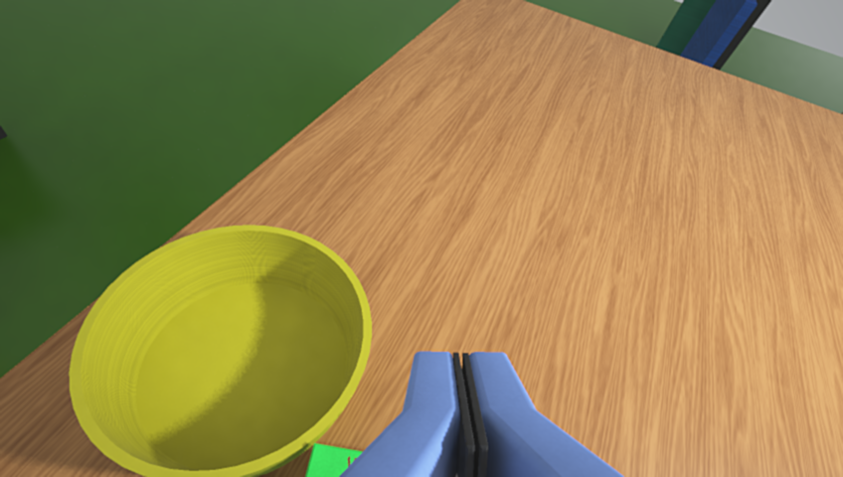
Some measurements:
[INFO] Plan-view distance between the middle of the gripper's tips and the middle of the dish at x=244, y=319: 4.0 inches
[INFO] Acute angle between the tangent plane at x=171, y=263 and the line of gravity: 9 degrees
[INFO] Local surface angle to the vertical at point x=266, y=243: 9 degrees
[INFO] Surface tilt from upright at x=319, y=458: 90 degrees
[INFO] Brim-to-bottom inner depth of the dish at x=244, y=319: 1.7 inches
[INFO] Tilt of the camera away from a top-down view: 41 degrees
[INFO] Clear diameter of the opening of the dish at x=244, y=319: 4.8 inches
